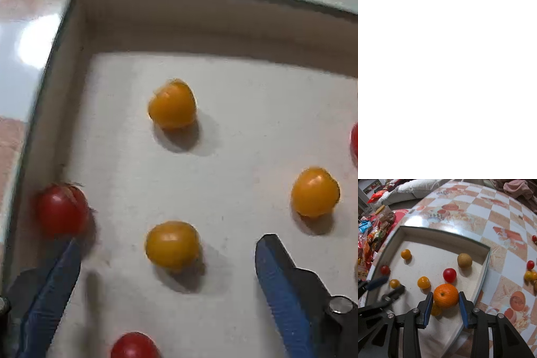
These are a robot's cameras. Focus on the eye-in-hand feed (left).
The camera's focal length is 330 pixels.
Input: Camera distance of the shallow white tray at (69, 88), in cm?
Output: 15.4 cm
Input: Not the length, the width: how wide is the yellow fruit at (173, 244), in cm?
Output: 2.1 cm
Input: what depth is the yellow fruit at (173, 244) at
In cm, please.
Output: 11.8 cm
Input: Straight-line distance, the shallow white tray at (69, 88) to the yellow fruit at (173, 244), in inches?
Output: 3.6 in
